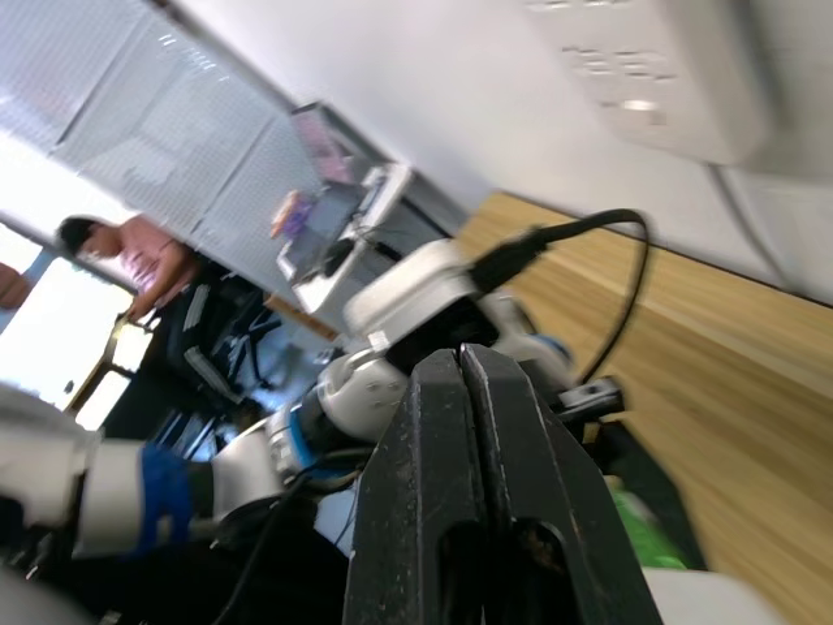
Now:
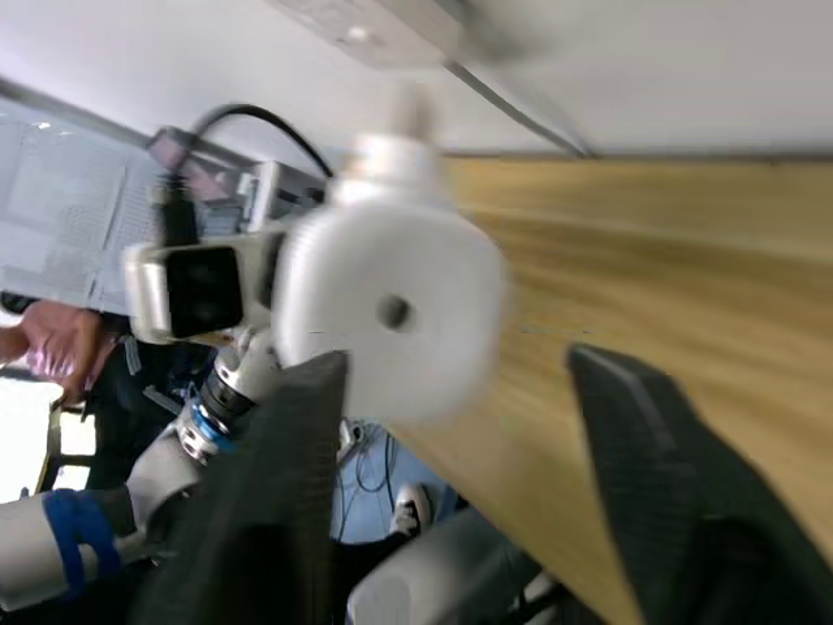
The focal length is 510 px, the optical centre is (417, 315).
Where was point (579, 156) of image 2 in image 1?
[783, 287]
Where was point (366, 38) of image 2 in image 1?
[645, 114]
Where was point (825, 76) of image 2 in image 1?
out of view
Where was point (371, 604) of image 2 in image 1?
out of view
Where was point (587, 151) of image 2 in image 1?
[797, 286]
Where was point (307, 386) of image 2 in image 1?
on the gripper
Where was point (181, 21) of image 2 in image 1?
[408, 22]
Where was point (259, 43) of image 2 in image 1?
[478, 66]
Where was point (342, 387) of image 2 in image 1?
on the gripper
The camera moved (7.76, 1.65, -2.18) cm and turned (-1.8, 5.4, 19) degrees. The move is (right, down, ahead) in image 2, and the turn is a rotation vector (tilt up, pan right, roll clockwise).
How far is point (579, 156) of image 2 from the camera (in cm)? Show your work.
Same point in image 1: (783, 287)
Lens distortion: small
With the camera's turn undone = (783, 287) rotated by (1.8, -5.4, -19) degrees = (688, 169)
Parallax in x = 688 - 579 = 109 px
Pixels from centre = 688 - 417 = 271 px
Depth = (focal length * move right - pixels from centre * move ahead) / parallax = (510 * 7.76 - 271 * (-2.18)) / 109 = (3957.6 - (-590.78)) / 109 = 4548.38 / 109 = 41.7 cm
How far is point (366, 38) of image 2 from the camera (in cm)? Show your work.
Same point in image 1: (645, 114)
Lens distortion: small
With the camera's turn undone = (645, 114) rotated by (1.8, -5.4, -19) degrees = (515, 47)
Parallax in x = 515 - 366 = 149 px
Pixels from centre = 515 - 417 = 98 px
Depth = (focal length * move right - pixels from centre * move ahead) / parallax = (510 * 7.76 - 98 * (-2.18)) / 149 = (3957.6 - (-213.64)) / 149 = 4171.24 / 149 = 28.0 cm
